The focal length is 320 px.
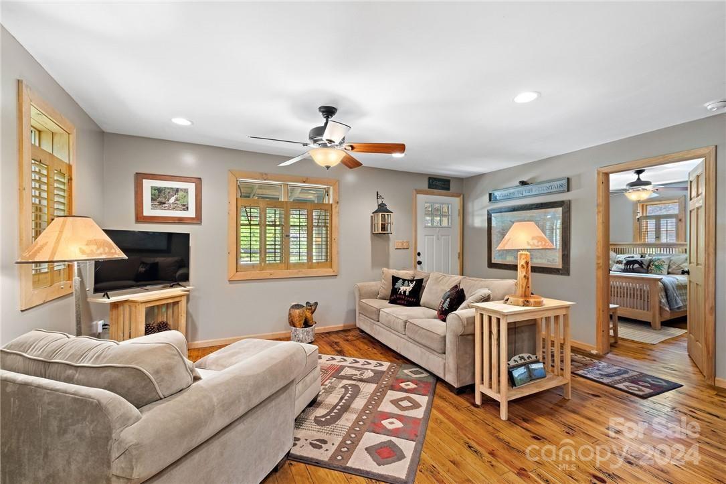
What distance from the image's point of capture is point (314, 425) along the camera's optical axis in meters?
2.25

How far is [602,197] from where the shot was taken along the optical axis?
12.6 ft

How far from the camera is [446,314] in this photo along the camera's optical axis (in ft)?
10.5

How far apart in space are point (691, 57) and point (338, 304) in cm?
418

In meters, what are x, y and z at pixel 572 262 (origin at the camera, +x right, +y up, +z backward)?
(2.67, -0.26, -4.14)

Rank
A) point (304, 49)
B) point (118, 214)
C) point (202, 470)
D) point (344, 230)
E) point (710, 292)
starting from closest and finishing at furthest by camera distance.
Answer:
point (202, 470), point (304, 49), point (710, 292), point (118, 214), point (344, 230)

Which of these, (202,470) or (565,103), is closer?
(202,470)

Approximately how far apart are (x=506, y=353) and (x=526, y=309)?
37 cm

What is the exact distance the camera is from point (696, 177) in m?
3.37

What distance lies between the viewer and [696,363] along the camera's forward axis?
336 cm

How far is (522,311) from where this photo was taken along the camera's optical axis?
2.43 metres

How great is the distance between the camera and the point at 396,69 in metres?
2.22

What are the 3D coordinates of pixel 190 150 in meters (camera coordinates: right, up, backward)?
(-2.07, 1.09, -3.89)

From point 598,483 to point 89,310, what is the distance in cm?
421

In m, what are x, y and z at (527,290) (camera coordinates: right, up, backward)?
(1.34, -0.40, -2.63)

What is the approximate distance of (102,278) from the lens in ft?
10.0

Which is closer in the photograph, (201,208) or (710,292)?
(710,292)

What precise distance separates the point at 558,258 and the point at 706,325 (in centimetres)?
154

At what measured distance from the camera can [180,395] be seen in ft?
3.98

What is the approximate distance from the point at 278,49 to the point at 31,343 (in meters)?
1.91

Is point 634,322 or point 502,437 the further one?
point 634,322

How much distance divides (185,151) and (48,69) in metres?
1.64

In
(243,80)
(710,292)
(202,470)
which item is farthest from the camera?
(710,292)
